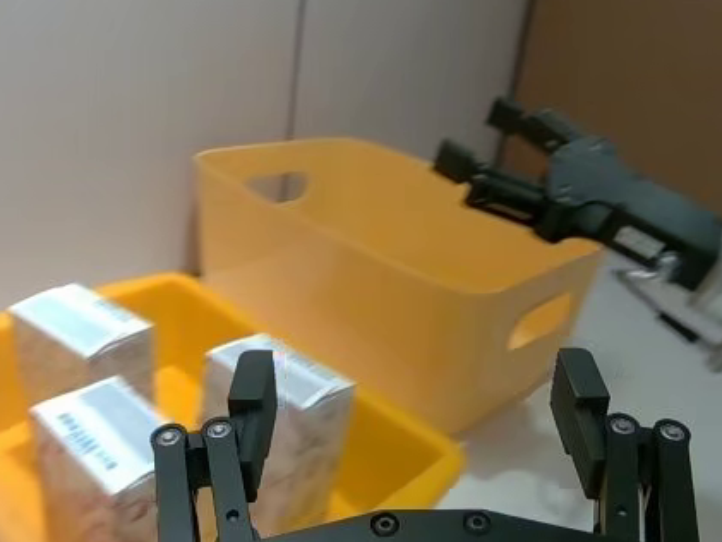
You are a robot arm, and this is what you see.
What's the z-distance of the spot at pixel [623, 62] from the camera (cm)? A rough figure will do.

About 86 centimetres

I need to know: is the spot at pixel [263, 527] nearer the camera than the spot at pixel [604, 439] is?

No

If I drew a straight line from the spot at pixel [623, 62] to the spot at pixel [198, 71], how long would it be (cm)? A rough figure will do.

About 58 centimetres

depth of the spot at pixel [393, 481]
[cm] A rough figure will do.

About 35 centimetres

